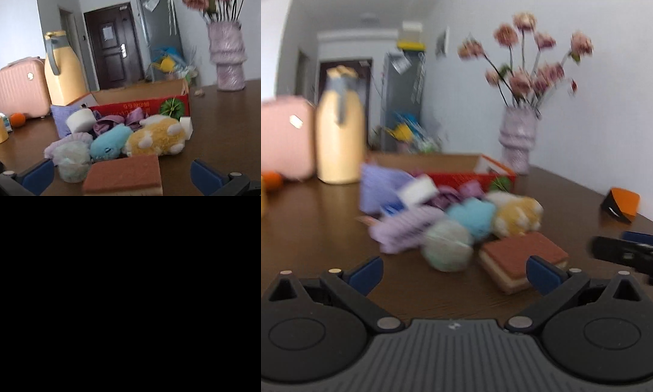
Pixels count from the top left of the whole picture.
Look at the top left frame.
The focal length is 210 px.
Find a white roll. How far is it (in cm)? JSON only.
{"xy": [80, 121], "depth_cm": 41.3}
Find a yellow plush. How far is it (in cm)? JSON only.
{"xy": [156, 137], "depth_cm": 32.1}
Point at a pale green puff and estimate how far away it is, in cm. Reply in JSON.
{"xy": [72, 161], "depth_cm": 30.8}
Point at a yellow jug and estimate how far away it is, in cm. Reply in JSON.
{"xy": [63, 71], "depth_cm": 69.1}
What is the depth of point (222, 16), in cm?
59.4
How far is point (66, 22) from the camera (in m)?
4.025
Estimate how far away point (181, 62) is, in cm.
248.3
